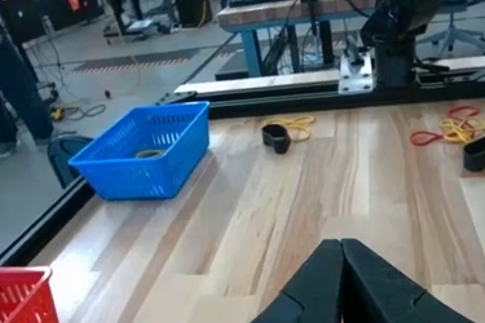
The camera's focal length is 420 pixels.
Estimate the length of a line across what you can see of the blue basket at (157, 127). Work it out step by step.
Actual size ≈ 14.4 cm
Opposite edges: (75, 156), (205, 149)
Size in the image = √((205 − 75)² + (156 − 149)²) = 130 px
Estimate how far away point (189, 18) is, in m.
5.458
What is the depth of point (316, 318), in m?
0.064
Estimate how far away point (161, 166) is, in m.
0.425
